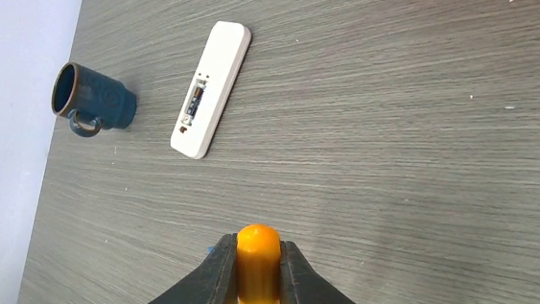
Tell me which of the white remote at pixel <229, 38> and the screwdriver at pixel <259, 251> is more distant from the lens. the white remote
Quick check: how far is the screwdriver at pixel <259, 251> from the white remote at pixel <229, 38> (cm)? 27.6 centimetres
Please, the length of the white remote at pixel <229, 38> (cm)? 12.9 centimetres
